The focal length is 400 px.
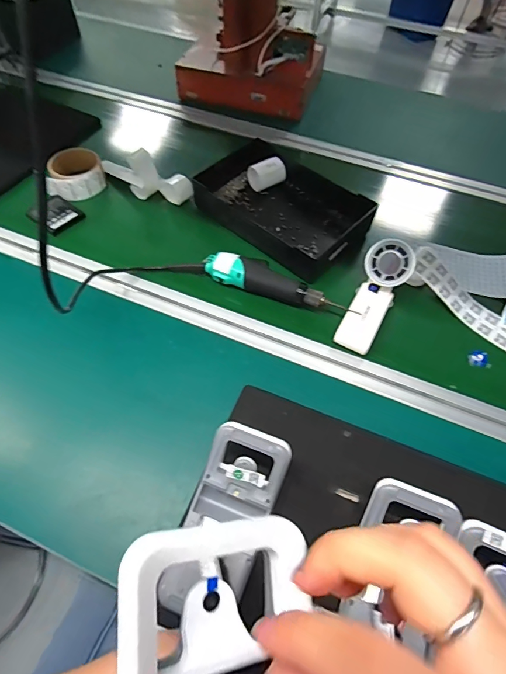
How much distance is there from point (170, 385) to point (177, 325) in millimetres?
114

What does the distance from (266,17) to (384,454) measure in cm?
79.0

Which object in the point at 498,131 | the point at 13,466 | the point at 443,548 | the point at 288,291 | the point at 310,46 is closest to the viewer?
the point at 443,548

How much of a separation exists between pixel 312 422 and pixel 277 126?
656mm

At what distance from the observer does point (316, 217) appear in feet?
2.171

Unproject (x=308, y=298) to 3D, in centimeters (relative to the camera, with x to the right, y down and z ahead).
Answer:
(7.5, -5.3, 54.0)

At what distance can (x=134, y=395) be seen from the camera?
0.692 m

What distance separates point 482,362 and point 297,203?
37.8 cm

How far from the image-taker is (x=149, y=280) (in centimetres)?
58.5

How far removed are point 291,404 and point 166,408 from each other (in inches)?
12.01

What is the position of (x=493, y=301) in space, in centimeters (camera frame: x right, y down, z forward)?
(34.6, -5.1, 57.4)

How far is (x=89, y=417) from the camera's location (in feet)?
2.219

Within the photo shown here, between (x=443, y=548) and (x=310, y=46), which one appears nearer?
(x=443, y=548)

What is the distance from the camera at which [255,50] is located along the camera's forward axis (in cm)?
76.7

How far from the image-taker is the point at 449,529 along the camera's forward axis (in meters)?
0.358

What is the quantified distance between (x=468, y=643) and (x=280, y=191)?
676 millimetres

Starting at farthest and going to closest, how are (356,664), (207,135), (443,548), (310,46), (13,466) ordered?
(207,135), (310,46), (13,466), (443,548), (356,664)

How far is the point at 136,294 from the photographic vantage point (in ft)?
1.920

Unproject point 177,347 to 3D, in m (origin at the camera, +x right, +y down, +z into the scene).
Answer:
(-0.128, 0.017, 0.674)

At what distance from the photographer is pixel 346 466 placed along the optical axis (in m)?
0.451

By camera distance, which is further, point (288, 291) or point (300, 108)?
point (300, 108)

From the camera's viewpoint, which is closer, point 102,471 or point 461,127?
point 102,471

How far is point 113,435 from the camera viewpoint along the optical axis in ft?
2.261
